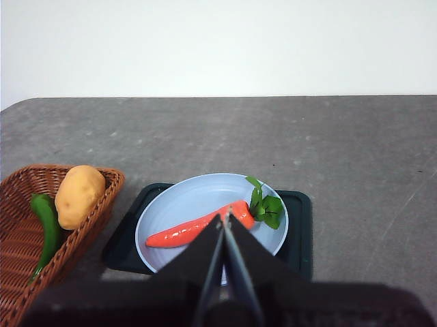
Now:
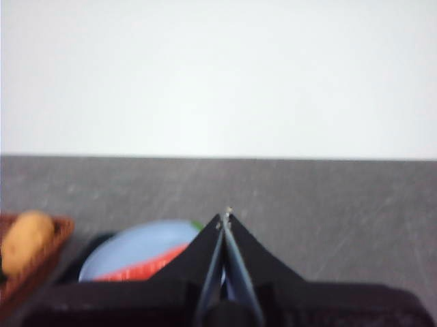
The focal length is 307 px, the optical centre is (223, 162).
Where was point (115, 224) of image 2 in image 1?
[162, 173]
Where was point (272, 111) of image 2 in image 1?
[327, 39]
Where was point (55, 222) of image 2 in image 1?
[105, 176]
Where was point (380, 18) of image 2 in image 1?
out of view
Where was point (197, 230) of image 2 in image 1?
[250, 183]
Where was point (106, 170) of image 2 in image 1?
[146, 113]
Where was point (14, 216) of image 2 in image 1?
[64, 168]
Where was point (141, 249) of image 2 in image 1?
[193, 202]
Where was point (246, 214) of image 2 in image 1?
[299, 163]
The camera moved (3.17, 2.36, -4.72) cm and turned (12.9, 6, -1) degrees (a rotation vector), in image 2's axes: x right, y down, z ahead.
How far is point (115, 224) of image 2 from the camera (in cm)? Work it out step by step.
Same point in image 1: (162, 173)
Lens distortion: small
Corrected for the turn = (162, 173) rotated by (-12.9, -6, 1) degrees = (124, 244)
Disparity in y = 244 - 224 = 20 px
Pixels from centre = 244 - 162 = 82 px
Depth = (focal length * move down - pixels from centre * move ahead) / disparity = (307 * 2.36 - 82 * (-4.72)) / 20 = (724.52 - (-387.04)) / 20 = 1111.56 / 20 = 55.6 cm
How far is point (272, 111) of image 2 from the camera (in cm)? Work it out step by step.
Same point in image 1: (327, 39)
Lens distortion: small
Corrected for the turn = (327, 39) rotated by (-12.9, -6, 1) degrees = (289, 117)
Disparity in x = 289 - 272 = 17 px
Pixels from centre = 289 - 223 = 66 px
Depth = (focal length * move right - pixels from centre * move ahead) / disparity = (307 * 3.17 - 66 * (-4.72)) / 17 = (973.19 - (-311.52)) / 17 = 1284.71 / 17 = 75.6 cm
